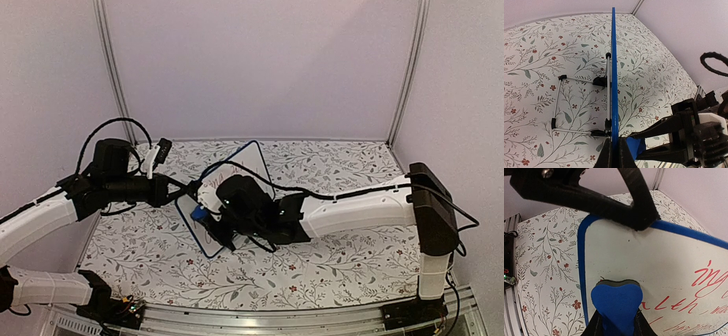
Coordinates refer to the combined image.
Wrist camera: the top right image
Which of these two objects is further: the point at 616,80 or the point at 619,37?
the point at 619,37

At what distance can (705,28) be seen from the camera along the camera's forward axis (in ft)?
1.722

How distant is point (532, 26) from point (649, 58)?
0.542 meters

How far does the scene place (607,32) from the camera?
525mm

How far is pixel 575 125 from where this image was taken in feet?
0.897

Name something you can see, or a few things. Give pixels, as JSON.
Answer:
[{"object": "wire stand", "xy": [560, 105]}]

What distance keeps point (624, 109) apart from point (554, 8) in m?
0.519

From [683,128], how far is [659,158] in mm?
50

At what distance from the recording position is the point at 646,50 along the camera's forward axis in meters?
0.581

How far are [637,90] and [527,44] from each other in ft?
1.373

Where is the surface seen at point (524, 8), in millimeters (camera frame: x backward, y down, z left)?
(-319, -295, 361)

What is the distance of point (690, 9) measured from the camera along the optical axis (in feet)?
1.762

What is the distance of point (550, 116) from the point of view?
0.843 ft

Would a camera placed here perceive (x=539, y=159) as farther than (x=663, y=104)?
No

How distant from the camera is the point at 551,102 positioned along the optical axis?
27.6 centimetres

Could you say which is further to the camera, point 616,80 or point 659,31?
point 659,31

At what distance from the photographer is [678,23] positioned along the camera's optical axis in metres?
0.641

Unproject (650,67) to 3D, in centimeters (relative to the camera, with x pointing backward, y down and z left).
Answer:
(-51.8, -6.5, -15.8)
